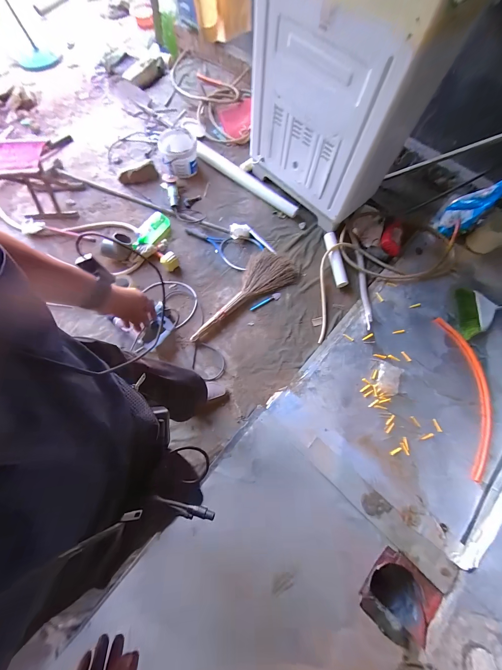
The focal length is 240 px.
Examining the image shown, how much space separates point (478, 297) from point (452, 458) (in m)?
0.828

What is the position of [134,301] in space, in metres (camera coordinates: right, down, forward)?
(-0.243, -0.070, 0.496)

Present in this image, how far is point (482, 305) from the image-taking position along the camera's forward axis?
1.217m

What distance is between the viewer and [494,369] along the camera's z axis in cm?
116.9

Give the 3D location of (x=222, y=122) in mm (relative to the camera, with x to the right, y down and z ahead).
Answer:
(-212, -1574, 1762)

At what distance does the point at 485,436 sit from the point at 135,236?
2046 mm

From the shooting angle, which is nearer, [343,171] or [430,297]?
[343,171]

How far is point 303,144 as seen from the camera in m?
1.174

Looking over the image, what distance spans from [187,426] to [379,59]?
4.978 ft

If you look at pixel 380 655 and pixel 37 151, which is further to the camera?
pixel 37 151

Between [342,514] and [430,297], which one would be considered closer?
[342,514]

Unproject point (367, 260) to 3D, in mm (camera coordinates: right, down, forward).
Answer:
(663, -425, 1351)

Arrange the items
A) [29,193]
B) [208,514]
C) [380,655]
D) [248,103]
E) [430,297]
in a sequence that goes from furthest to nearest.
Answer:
[248,103]
[29,193]
[430,297]
[380,655]
[208,514]

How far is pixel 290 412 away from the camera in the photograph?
3.714ft

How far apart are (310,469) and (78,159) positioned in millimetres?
2451

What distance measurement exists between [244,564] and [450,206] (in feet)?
7.335

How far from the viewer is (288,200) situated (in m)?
1.473

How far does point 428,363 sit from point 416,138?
1253 millimetres

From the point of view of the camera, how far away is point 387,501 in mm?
997

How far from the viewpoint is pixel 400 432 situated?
3.650 ft

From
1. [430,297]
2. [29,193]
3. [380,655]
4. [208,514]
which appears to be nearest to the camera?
[208,514]

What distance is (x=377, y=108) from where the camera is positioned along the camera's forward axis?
86.3cm

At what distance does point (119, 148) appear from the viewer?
167.6cm
